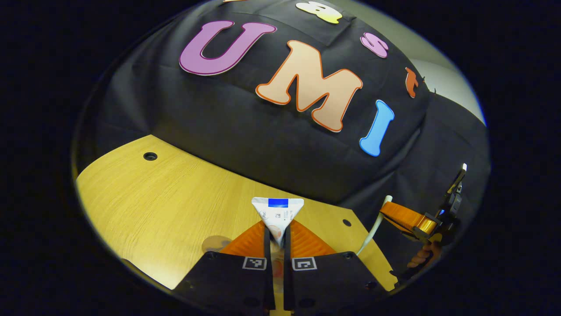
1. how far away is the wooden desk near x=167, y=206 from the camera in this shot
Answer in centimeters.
~23.4 cm
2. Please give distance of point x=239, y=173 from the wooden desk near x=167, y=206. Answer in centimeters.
~32.7 cm
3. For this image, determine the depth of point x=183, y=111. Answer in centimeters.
~38.4 cm
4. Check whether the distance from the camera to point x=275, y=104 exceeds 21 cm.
yep
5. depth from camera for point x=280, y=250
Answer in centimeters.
~8.9 cm
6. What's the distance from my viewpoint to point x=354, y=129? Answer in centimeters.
~50.0 cm
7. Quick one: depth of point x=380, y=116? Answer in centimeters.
~48.5 cm
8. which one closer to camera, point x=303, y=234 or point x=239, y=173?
point x=303, y=234
